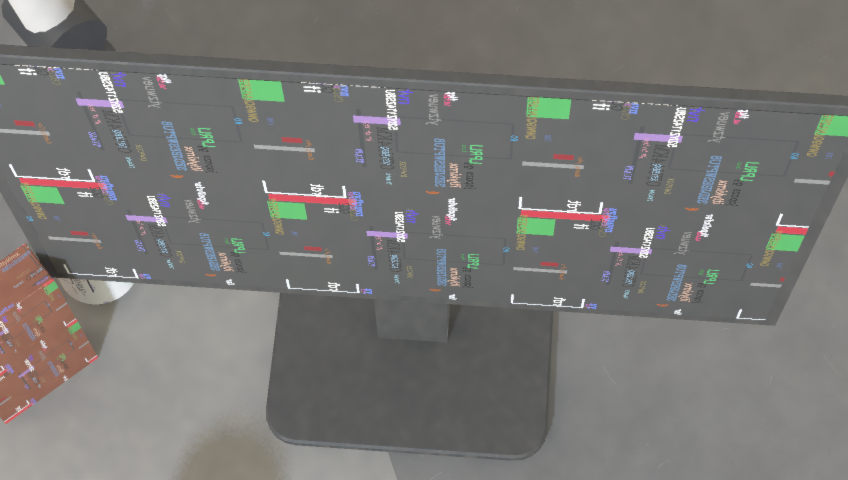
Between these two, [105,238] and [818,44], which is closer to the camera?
[105,238]

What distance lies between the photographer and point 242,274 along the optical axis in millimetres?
1207

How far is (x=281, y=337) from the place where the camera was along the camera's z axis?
4.379 ft

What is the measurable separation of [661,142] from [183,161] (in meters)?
0.30

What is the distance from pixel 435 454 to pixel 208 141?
1.275 feet

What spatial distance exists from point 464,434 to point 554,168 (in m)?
0.35

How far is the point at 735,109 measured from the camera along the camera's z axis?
0.93m

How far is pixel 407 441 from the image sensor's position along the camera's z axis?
4.260 ft

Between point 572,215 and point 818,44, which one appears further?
point 818,44

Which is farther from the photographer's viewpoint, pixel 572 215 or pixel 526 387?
pixel 526 387

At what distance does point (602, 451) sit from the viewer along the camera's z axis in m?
1.30

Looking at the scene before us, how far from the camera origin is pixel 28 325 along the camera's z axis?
1218 mm

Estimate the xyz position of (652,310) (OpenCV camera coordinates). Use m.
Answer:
(0.164, 0.051, 1.208)

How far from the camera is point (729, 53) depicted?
1444mm

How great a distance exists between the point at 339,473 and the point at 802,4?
22.67 inches

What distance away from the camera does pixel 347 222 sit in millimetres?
1109

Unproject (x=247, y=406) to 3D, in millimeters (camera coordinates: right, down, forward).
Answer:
(-139, 131, 1322)
